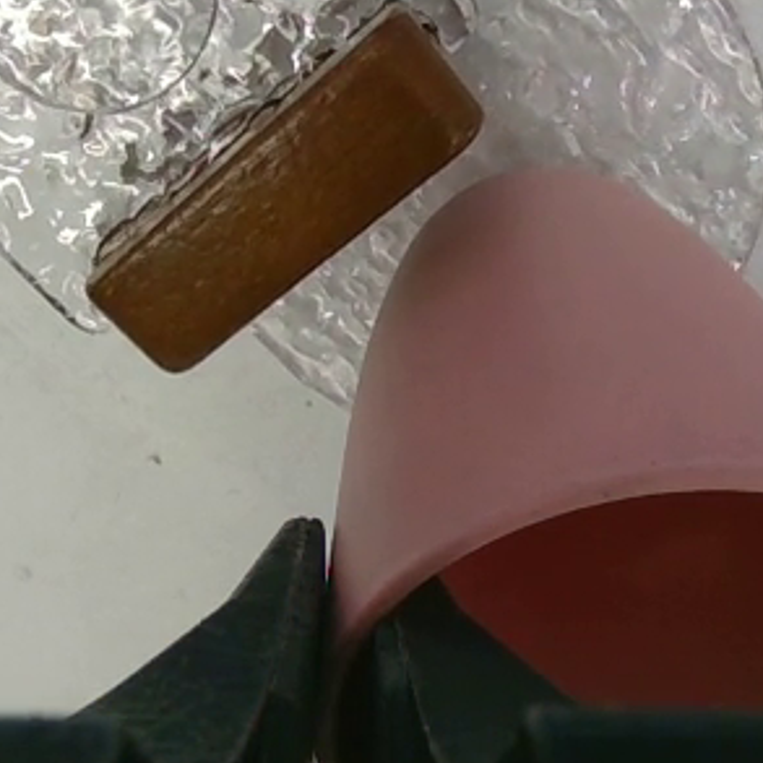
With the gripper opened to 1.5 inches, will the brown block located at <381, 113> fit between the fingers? yes
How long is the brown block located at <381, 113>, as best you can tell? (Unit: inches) 2.2
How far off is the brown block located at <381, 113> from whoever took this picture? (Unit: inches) 5.1
